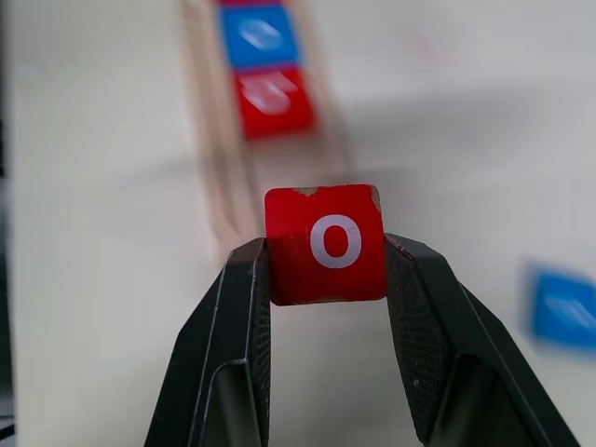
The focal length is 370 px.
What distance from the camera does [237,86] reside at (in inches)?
6.00

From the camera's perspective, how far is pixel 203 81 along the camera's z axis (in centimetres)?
15.7

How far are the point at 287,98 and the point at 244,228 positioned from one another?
5.7 cm

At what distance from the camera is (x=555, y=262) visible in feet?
0.525

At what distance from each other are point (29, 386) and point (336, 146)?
14.7 centimetres

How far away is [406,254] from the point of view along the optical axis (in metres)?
0.082

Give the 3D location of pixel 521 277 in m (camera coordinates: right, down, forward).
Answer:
(0.098, 0.024, 0.156)

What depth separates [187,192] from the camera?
0.150m

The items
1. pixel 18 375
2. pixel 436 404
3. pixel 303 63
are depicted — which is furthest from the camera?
pixel 303 63

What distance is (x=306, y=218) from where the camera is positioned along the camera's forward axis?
9.7cm

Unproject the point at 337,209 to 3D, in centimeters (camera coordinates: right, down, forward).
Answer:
(1.2, -0.4, 9.9)

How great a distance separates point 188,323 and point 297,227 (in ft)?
0.132

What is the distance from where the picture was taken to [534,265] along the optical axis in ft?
0.520

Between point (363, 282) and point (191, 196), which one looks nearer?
point (363, 282)

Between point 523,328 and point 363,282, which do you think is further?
point 523,328

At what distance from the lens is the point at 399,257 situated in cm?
8.5
